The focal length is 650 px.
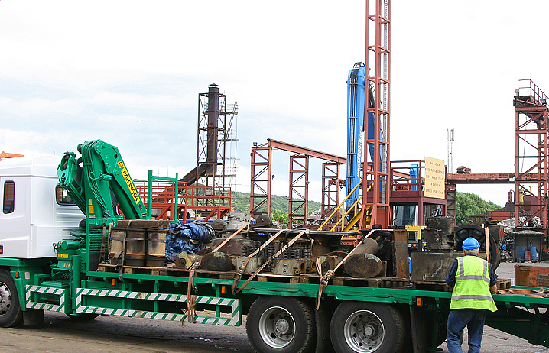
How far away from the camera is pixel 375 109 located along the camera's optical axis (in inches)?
902

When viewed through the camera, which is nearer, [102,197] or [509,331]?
[509,331]

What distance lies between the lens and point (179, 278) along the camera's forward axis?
10.3 m

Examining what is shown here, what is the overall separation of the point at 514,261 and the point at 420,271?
3183 cm

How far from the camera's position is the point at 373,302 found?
28.4ft

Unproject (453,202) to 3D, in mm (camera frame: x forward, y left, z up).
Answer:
(47902, -13298, -1901)

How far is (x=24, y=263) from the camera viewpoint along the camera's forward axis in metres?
12.0

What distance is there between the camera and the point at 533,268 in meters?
15.9

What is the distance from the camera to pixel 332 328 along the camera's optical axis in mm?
8909

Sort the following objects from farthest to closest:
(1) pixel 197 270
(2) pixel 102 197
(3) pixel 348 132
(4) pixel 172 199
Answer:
1. (4) pixel 172 199
2. (3) pixel 348 132
3. (2) pixel 102 197
4. (1) pixel 197 270

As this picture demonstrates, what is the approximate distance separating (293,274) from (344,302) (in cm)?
96

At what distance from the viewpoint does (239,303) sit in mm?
9818

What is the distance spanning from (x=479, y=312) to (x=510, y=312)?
96cm

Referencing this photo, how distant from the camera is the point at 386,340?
849cm

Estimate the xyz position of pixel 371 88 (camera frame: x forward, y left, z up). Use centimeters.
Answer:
(2462, -370, 335)

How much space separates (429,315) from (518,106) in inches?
1471

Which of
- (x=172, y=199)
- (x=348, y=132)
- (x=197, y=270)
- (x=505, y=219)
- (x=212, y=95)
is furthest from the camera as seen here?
(x=505, y=219)

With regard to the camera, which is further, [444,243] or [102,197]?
[102,197]

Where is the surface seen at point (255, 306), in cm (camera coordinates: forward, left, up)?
(954, 29, -190)

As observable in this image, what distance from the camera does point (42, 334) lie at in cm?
1179

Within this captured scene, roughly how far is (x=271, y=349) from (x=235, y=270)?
137 centimetres

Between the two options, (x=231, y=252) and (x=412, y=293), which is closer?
(x=412, y=293)

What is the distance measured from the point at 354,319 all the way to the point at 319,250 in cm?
152
